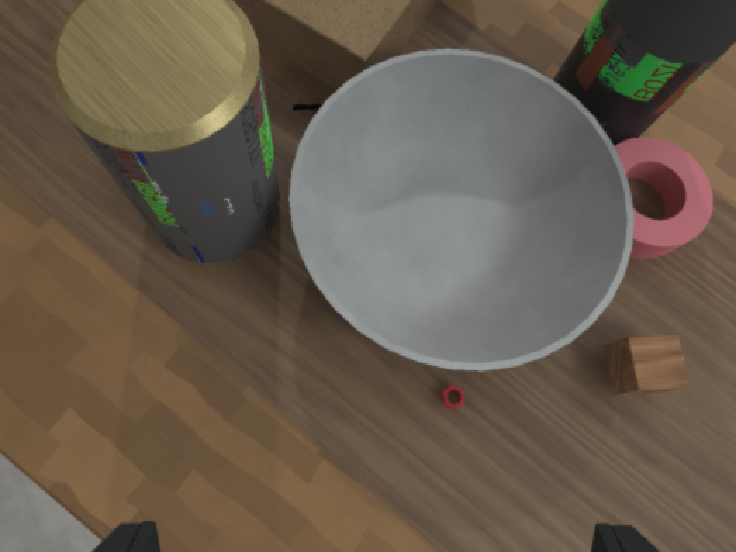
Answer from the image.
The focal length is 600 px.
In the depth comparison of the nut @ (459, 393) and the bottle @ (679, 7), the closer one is the bottle.
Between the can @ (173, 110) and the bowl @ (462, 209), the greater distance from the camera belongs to the bowl.
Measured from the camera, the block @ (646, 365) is 27.2 centimetres away.
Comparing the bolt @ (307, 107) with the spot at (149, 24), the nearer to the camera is the spot at (149, 24).
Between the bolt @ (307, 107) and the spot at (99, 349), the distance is 16.0 centimetres.
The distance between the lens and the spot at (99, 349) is 27.9 centimetres.
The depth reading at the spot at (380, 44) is 29.6 centimetres.
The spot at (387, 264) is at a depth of 29.6 centimetres.
